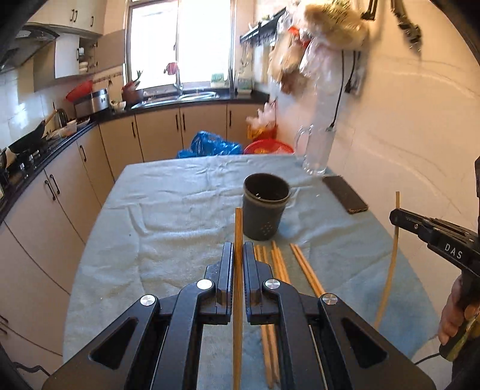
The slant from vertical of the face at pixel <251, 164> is 90°.
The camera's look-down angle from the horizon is 37°.
